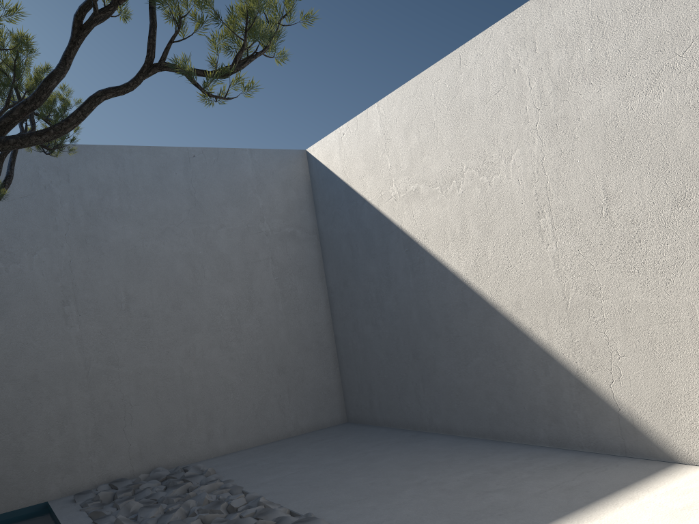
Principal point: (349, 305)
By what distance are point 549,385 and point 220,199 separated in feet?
10.9

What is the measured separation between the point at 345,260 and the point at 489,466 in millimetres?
2596

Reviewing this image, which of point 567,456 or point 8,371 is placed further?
point 8,371

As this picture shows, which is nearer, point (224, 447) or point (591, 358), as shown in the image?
point (591, 358)

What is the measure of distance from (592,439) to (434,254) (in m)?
1.75

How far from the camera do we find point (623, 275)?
3.34 meters

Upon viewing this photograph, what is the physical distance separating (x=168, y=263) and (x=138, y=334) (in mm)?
661

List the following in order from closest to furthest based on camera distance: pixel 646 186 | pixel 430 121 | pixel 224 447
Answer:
pixel 646 186 < pixel 430 121 < pixel 224 447

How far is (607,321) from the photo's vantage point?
3.46 meters

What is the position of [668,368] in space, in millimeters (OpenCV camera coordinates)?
(1685, 329, 3188)

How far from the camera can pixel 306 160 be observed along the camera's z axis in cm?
604

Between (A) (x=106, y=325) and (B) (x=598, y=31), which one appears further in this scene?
(A) (x=106, y=325)

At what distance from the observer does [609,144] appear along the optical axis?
3320mm

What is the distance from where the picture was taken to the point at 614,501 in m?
2.80

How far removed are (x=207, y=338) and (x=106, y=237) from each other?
1.19m

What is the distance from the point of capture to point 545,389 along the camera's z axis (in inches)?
153

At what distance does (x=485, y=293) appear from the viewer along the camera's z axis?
4.23 m

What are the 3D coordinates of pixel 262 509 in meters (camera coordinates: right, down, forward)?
(-0.49, 1.14, 3.38)

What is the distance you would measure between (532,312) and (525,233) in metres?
0.52

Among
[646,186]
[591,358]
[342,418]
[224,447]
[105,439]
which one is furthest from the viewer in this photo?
[342,418]

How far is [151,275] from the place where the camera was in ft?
16.8

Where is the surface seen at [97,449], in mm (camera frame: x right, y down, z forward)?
(-1991, 1134, 4767)

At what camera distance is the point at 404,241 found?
491 centimetres
